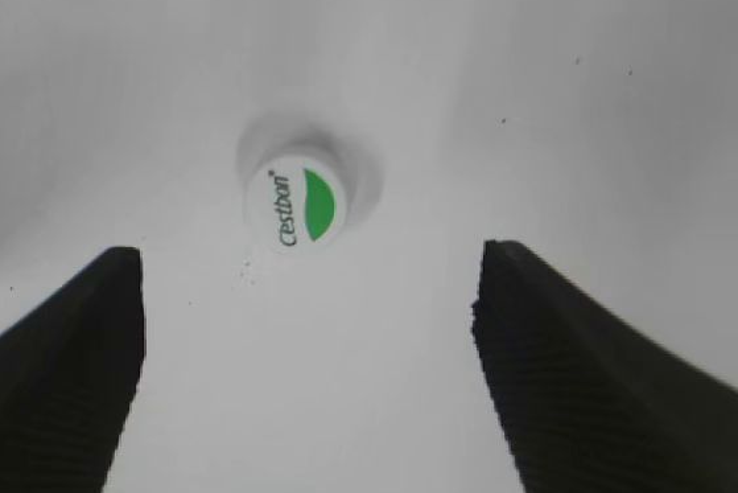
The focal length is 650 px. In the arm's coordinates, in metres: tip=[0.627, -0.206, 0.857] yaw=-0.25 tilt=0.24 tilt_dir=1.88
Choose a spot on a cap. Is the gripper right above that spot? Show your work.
Cap: at (296, 204)
Going straight down, the gripper lands at: (338, 190)
Gap right in the image ≈ -0.012 m
Gap up in the image ≈ -0.005 m
Image right, in the arm's axes = (cos(yaw), sin(yaw)) = (cos(-0.25), sin(-0.25)) = (0.969, -0.247)
Image up, in the arm's axes = (-sin(yaw), cos(yaw)) = (0.247, 0.969)
Move = gap right · image right + gap up · image up = -0.012 · (0.969, -0.247) + (-0.005) · (0.247, 0.969) = (-0.013, -0.002) m
Target = tip + move = (0.627, -0.206) + (-0.013, -0.002) = (0.614, -0.208) m
Distance to move = √((-0.013)² + (-0.002)²) = 0.013 m
Lined up (within 0.02 m)? 0.013 < 0.02, so yes
